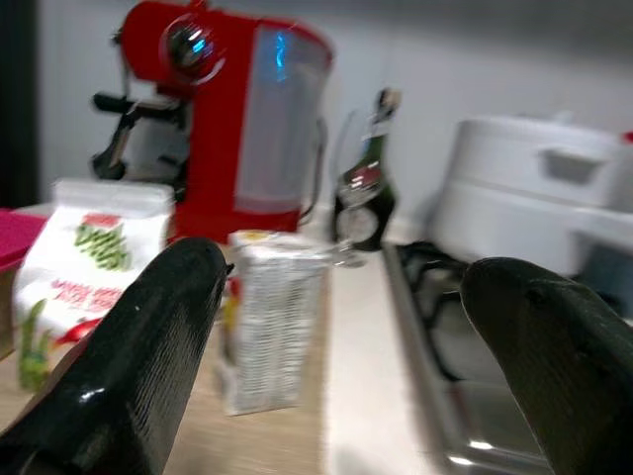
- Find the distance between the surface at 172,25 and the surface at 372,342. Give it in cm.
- 39.5 cm
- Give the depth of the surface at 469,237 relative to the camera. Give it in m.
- 0.455 m
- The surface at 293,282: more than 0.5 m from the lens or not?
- no
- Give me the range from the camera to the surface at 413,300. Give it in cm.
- 40.6 cm
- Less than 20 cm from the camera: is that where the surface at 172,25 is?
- no
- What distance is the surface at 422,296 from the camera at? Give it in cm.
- 42.7 cm
